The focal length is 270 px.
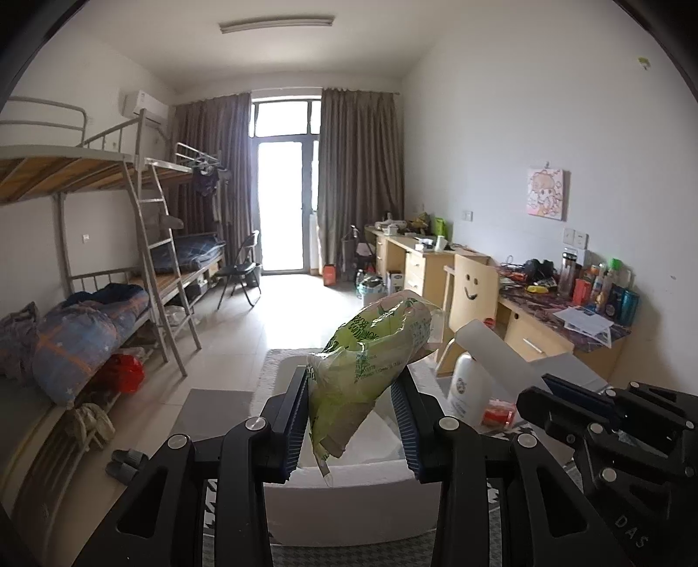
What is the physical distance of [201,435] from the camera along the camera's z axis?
0.33 meters

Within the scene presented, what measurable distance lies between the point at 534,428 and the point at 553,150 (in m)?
1.50

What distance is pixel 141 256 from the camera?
132.9cm

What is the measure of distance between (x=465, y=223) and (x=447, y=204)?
38.1cm

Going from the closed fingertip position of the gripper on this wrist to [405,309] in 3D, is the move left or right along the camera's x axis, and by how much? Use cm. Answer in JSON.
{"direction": "right", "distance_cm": 2.4}

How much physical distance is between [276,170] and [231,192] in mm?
677

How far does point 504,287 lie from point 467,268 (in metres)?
0.20

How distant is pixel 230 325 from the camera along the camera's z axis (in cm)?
223.0

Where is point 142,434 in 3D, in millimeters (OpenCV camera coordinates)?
(-1104, 689, 974)

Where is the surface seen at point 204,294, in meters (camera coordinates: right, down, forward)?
(-1.754, -0.121, 2.891)

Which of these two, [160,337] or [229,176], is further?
[229,176]

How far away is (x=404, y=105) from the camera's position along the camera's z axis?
2.91 m

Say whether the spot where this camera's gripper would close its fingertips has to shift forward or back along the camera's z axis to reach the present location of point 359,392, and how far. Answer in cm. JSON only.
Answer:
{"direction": "back", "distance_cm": 3.5}

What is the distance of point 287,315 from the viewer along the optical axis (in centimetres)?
249.7

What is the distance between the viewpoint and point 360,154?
10.421 ft

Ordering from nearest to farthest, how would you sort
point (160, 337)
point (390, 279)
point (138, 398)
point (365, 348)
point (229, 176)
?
point (365, 348)
point (138, 398)
point (160, 337)
point (390, 279)
point (229, 176)

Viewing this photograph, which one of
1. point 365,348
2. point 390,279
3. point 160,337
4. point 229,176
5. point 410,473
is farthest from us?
point 229,176

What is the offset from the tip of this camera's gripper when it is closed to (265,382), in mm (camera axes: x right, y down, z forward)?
(-80, 39, 108)

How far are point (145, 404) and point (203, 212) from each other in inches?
107.44

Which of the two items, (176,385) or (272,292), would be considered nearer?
(176,385)

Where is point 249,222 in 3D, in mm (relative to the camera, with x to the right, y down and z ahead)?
(-1331, -1071, 3246)

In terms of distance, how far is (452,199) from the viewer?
7.321 feet

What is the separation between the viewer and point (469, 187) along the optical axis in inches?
76.52

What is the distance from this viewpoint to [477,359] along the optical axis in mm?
143

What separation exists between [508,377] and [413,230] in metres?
2.78

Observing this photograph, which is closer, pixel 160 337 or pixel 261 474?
pixel 261 474

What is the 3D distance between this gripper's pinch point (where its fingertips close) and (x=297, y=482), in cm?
8.6
